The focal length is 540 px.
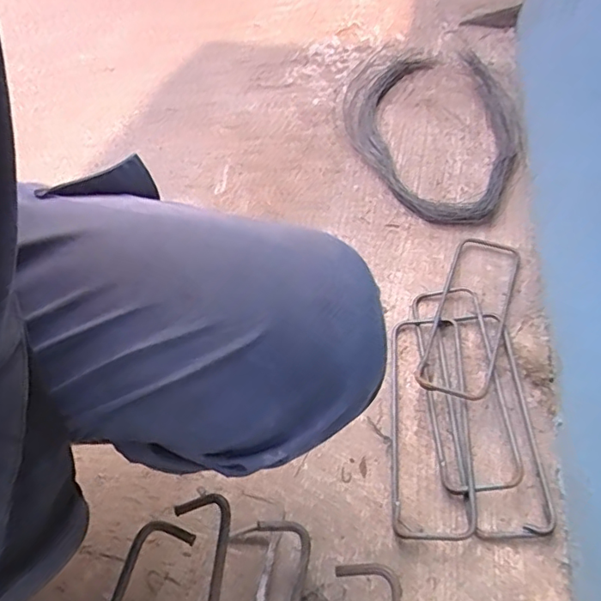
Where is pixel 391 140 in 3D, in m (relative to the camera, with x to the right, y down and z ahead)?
(0.141, -0.249, 0.840)

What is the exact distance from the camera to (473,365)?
0.577m

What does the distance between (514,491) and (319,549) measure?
18.6cm

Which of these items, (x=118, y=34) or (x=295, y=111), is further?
(x=118, y=34)

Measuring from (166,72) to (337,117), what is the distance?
1.141ft

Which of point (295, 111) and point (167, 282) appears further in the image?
point (295, 111)

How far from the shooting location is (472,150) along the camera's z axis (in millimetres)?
786

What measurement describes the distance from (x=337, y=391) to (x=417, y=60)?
82.4cm

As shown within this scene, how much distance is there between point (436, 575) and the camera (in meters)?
0.465

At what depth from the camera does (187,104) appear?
94.7 centimetres

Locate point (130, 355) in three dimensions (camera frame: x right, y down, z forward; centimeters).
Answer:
(-8.8, 2.8, 27.9)

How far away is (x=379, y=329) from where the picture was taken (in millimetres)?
303

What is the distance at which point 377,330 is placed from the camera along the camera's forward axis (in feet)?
0.982

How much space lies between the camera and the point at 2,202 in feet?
0.734

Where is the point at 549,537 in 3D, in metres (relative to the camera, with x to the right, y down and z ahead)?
(0.214, 0.204, 0.465)

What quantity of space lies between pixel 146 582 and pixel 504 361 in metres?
0.408

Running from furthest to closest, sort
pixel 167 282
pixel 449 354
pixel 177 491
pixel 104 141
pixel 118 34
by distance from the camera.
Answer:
pixel 118 34, pixel 104 141, pixel 449 354, pixel 177 491, pixel 167 282

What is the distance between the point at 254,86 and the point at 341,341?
80.4cm

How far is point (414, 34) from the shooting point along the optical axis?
3.479 feet

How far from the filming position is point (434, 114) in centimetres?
86.7

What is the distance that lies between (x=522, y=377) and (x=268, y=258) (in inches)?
14.67

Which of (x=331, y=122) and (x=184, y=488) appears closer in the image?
(x=184, y=488)

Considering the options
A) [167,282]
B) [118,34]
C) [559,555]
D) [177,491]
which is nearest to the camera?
[167,282]
